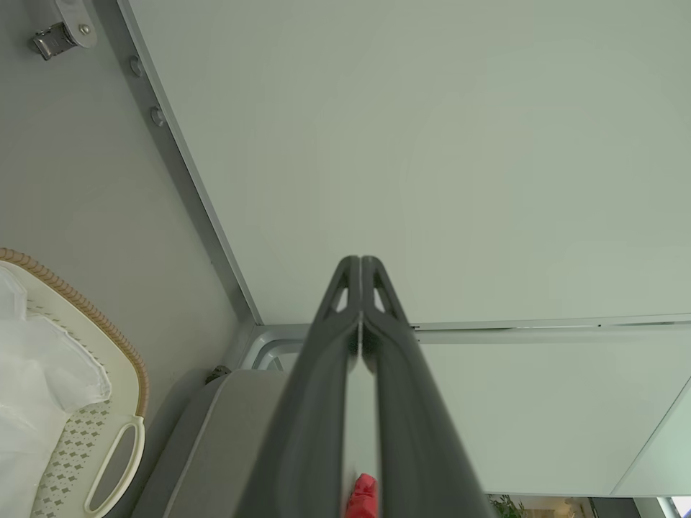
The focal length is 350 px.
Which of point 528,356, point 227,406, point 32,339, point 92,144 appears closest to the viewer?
point 32,339

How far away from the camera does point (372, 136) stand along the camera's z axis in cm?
61.0

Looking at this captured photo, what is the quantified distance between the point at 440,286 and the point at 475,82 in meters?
0.425

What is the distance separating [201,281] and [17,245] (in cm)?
39.3

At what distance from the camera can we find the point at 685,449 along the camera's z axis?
3.452 ft

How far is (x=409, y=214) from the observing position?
69.2cm

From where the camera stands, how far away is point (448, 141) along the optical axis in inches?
23.46

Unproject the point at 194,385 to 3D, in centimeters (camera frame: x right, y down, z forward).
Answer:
(-32.9, 27.7, 77.3)

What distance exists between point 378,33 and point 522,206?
39.4cm

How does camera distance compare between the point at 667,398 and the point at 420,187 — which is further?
the point at 667,398

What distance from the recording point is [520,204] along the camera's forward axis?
2.120 feet

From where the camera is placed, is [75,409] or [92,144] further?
[92,144]

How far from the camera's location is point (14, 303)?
34.5 cm

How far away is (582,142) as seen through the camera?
22.01 inches

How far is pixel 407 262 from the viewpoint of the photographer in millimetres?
764

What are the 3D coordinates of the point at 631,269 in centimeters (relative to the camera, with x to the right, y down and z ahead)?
(57.7, 2.1, 69.3)

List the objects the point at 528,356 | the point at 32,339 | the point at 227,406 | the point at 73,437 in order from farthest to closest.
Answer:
the point at 528,356
the point at 227,406
the point at 73,437
the point at 32,339

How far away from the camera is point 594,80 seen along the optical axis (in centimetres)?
50.2

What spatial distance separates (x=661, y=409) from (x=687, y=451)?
0.304 metres

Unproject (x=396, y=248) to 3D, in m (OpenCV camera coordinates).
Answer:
(0.109, -0.023, 0.745)

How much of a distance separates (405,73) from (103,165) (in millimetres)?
510

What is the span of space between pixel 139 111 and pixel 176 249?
27.4cm

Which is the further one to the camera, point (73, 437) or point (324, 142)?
point (324, 142)
